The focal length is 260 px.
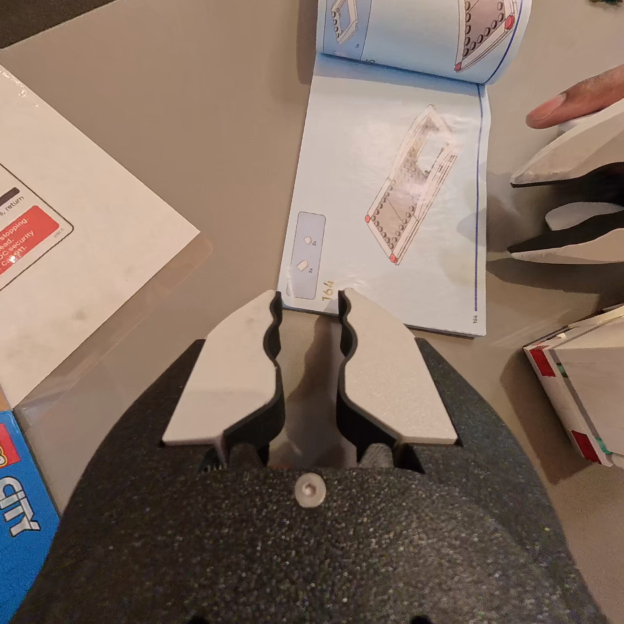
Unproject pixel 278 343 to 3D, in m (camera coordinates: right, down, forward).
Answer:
(-0.014, 0.013, 0.109)

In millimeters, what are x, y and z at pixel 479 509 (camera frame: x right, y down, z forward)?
(30, 36, 47)

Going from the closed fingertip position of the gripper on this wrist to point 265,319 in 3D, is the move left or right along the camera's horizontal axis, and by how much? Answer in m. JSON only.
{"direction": "left", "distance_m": 0.018}

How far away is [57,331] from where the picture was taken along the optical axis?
0.462 ft

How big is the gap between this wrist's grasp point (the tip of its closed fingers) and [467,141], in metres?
0.16

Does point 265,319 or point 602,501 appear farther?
point 602,501

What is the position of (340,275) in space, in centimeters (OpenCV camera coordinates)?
(1.7, -2.2, 15.9)

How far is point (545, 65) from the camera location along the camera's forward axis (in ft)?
0.69

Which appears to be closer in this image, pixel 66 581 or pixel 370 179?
pixel 66 581

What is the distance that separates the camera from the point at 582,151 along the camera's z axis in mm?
119

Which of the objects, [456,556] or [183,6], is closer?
[456,556]

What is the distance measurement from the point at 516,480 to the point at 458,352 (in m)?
0.12

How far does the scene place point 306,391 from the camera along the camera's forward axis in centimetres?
14.8

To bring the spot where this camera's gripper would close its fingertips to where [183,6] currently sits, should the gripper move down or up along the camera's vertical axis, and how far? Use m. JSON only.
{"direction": "up", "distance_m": 0.207}

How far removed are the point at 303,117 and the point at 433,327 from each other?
0.539 feet

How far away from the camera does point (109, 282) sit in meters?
0.15

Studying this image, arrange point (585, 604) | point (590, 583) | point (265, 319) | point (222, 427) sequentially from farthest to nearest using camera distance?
point (590, 583), point (265, 319), point (222, 427), point (585, 604)

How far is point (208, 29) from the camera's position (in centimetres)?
18.5

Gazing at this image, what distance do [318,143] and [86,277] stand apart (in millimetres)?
162

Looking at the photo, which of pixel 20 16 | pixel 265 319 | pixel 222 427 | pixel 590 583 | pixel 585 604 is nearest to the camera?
pixel 585 604

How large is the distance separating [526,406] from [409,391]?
0.451ft

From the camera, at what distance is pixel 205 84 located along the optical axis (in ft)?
0.58

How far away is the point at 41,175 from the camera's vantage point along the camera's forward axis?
0.15 metres

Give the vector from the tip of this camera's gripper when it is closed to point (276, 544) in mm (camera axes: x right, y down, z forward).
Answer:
(-5, 48, -101)

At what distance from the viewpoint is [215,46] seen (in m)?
0.18

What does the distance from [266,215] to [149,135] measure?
0.298 feet

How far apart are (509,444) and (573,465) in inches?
6.11
